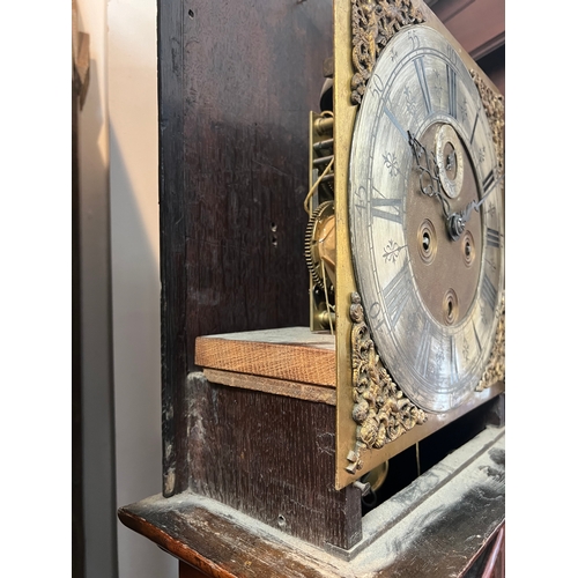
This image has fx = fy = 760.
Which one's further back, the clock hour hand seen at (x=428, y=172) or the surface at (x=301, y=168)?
The surface at (x=301, y=168).
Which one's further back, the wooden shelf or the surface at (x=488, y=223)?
The surface at (x=488, y=223).
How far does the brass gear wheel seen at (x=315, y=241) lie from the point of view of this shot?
21.6 inches.
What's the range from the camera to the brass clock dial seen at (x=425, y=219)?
22.3 inches.
